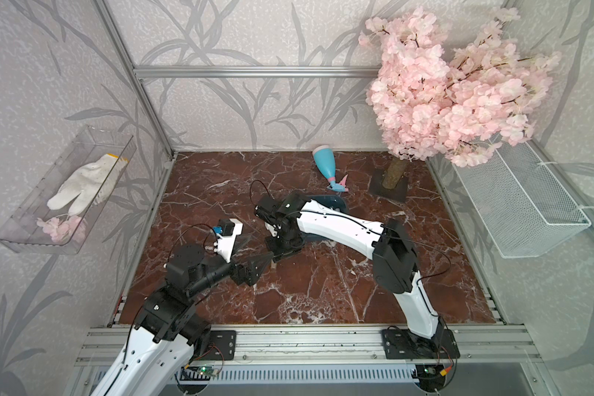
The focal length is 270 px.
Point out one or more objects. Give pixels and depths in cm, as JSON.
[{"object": "aluminium frame back crossbar", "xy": [340, 71], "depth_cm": 121.7}, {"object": "aluminium front rail", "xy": [499, 344], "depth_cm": 76.8}, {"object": "pink artificial blossom tree", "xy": [426, 97], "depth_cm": 71.6}, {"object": "white cotton glove", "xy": [87, 184], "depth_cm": 68.9}, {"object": "pink flower on shelf", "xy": [74, 230], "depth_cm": 56.8}, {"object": "white wire mesh basket", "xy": [532, 218], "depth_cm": 61.2}]
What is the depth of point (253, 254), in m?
0.921
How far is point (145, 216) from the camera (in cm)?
107.4
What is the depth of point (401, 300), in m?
0.589
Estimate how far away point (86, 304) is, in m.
0.762
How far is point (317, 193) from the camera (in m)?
1.075
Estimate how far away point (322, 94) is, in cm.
106.6
